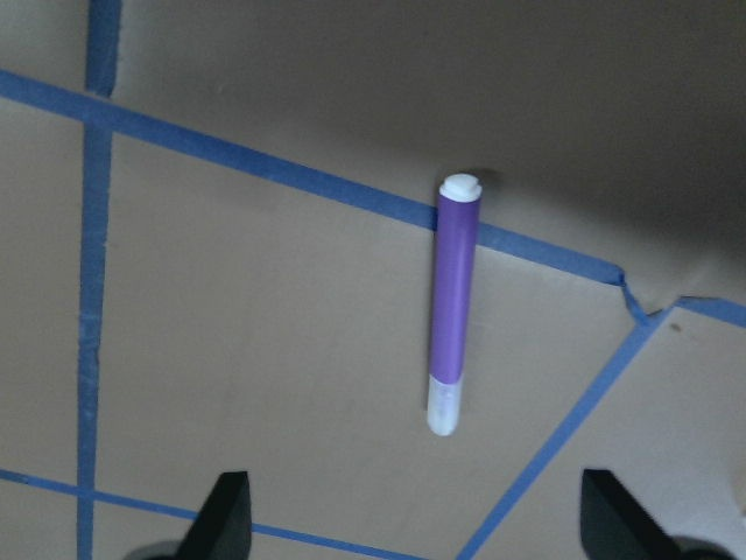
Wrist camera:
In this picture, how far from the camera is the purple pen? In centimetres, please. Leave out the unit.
19.6
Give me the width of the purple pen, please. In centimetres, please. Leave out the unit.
1.5
